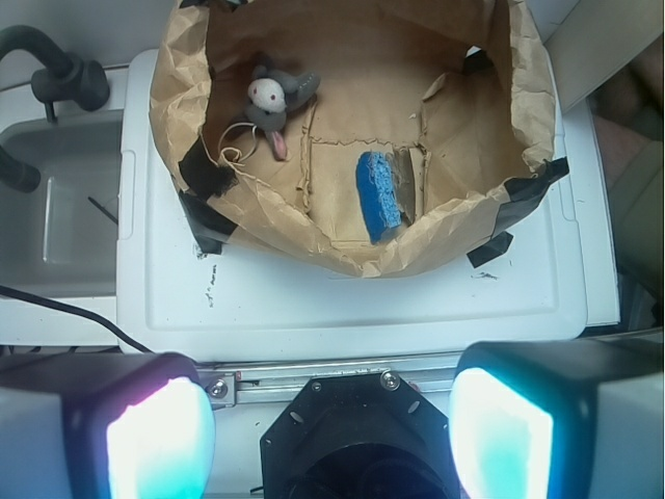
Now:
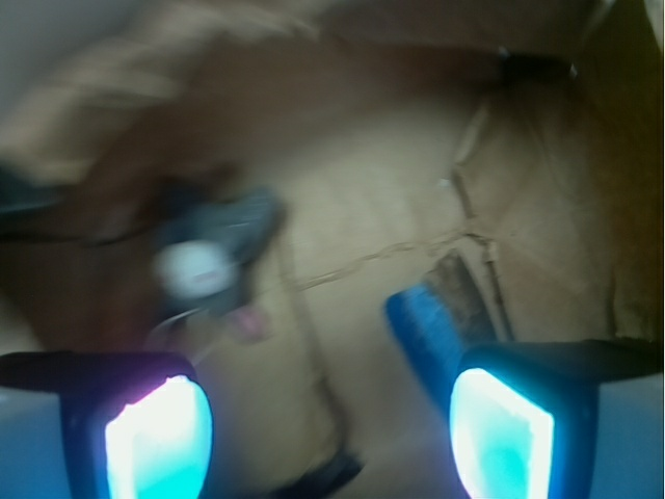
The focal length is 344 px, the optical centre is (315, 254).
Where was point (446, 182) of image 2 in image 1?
[414, 115]
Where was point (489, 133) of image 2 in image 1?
[447, 96]
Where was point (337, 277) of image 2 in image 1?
[336, 143]
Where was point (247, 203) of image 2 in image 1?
[302, 80]
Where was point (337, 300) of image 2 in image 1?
[331, 155]
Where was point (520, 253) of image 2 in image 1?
[442, 163]
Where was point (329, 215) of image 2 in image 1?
[344, 110]
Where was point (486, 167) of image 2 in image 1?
[440, 114]
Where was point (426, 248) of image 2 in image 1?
[392, 145]
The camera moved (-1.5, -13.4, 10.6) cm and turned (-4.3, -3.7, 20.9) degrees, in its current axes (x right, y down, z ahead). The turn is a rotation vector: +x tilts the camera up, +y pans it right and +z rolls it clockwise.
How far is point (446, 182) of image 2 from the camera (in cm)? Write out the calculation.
Same point in image 1: (414, 115)
Lens distortion: small
With the camera's turn undone = (414, 115) rotated by (4.3, 3.7, -20.9) degrees = (378, 50)
Shift in y = 50 - 182 = -132 px
Pixels from centre = 50 - 254 = -204 px
Depth = (focal length · move down - pixels from centre · move ahead) / shift = (344 · (-13.4) - (-204) · 10.6) / (-132) = (-4609.6 - (-2162.4)) / (-132) = -2447.2 / (-132) = 18.5 cm
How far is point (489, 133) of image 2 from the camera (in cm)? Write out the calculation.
Same point in image 1: (447, 96)
Lens distortion: small
With the camera's turn undone = (447, 96) rotated by (4.3, 3.7, -20.9) degrees = (404, 16)
Shift in y = 16 - 133 = -117 px
Pixels from centre = 16 - 254 = -238 px
Depth = (focal length · move down - pixels from centre · move ahead) / shift = (344 · (-13.4) - (-238) · 10.6) / (-117) = (-4609.6 - (-2522.8)) / (-117) = -2086.8 / (-117) = 17.8 cm
